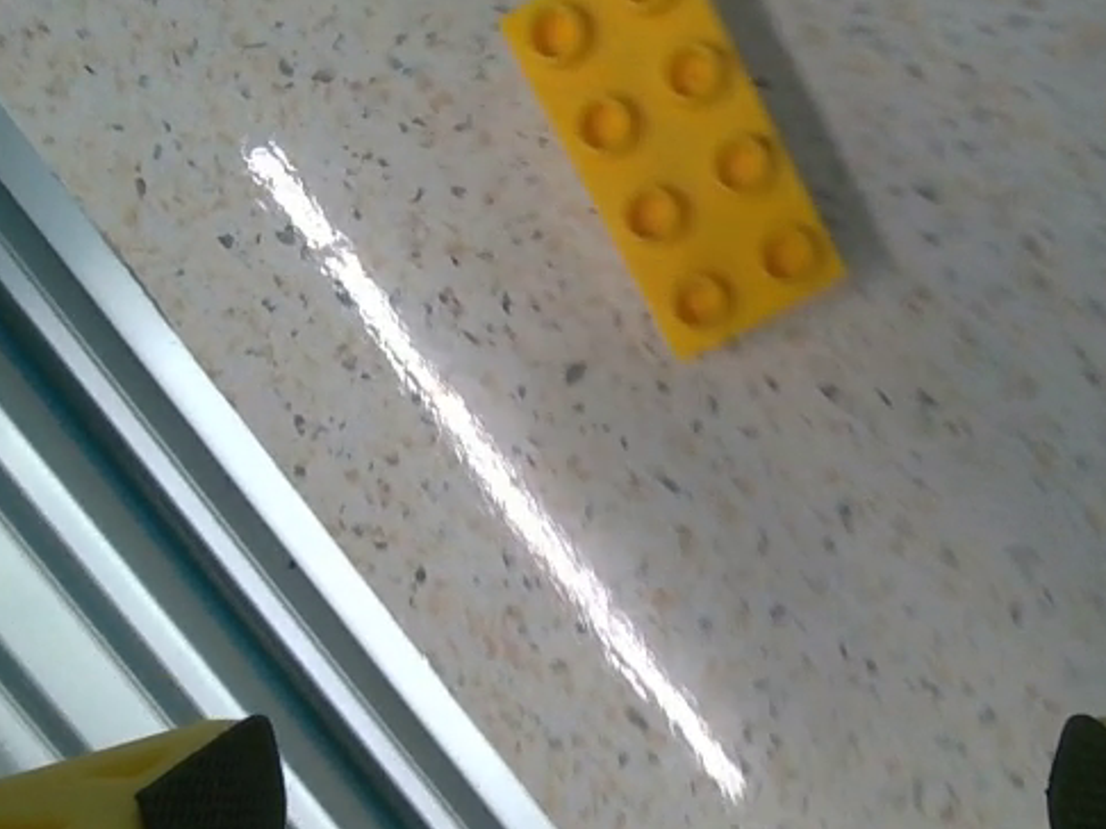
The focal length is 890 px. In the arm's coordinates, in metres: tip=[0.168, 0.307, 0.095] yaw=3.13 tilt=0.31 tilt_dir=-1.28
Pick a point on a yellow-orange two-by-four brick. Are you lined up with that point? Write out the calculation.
Yellow-orange two-by-four brick: pixel (674, 140)
Where the gripper would land: (703, 538)
Gap right in the image: about -0.004 m
Gap up in the image: about 0.072 m
Image right, in the arm's axes = (cos(yaw), sin(yaw)) = (cos(3.13), sin(3.13)) = (-1.000, 0.012)
Image up, in the arm's axes = (-sin(yaw), cos(yaw)) = (-0.012, -1.000)
Move = gap right * image right + gap up * image up = -0.004 * (-1.000, 0.012) + 0.072 * (-0.012, -1.000) = (0.003, -0.072) m
Goal = tip + move = (0.168, 0.307) + (0.003, -0.072) = (0.171, 0.235) m
Distance to move = sqrt(0.003^2 + (-0.072)^2) = 0.072 m
Lined up (within 0.02 m)? 0.072 >= 0.02, so no
